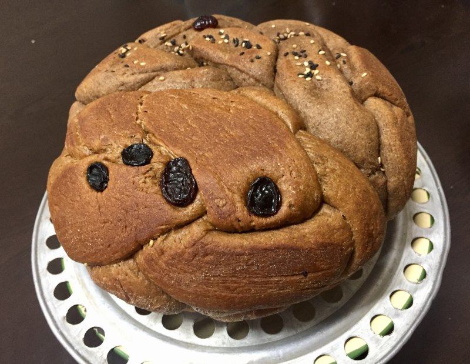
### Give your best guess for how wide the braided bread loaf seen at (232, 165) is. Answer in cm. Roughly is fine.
17 cm

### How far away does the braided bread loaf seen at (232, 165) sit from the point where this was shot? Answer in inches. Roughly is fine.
Roughly 10 in.

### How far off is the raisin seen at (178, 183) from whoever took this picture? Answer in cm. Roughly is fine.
Close to 26 cm.

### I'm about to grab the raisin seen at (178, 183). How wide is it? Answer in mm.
Approximately 16 mm.

